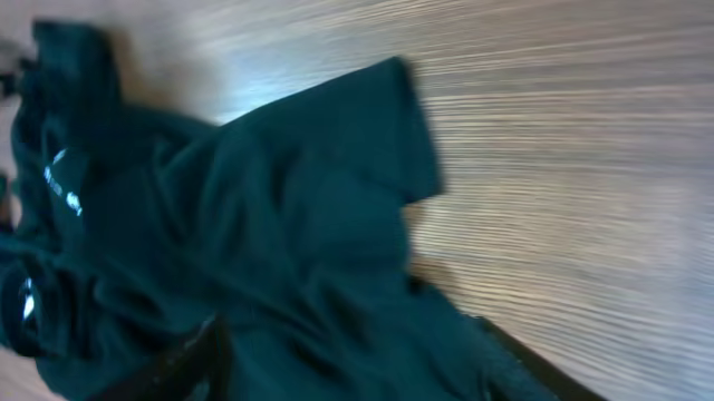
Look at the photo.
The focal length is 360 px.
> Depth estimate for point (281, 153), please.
10.5 in
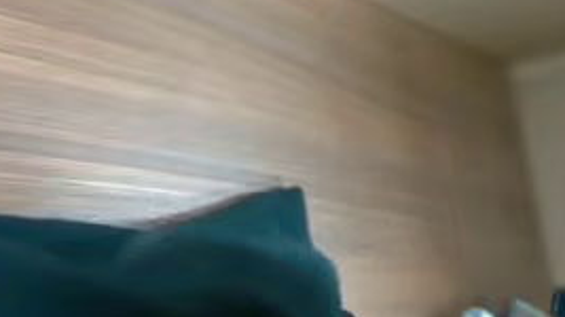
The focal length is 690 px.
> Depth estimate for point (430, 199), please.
30.5 in
